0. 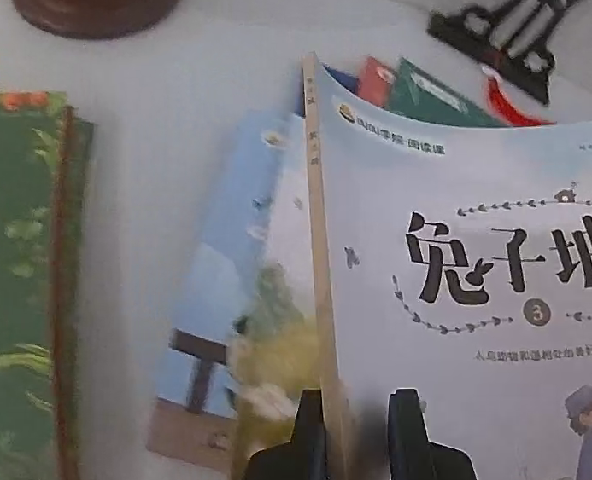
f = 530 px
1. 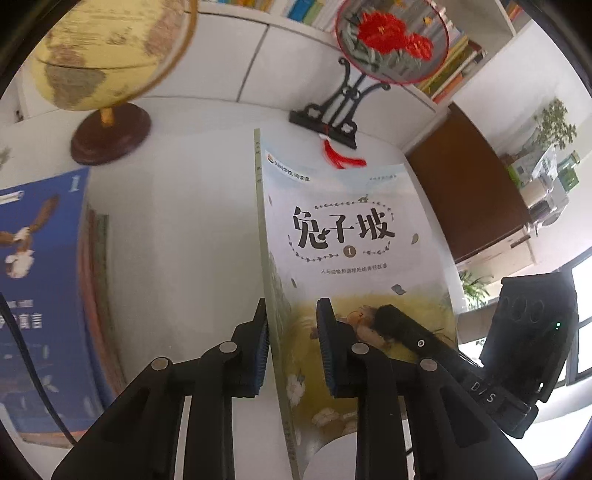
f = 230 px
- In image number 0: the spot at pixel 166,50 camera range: 0.361 m.
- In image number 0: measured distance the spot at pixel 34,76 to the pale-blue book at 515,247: 0.311 m.
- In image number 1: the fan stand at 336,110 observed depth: 0.384 m.
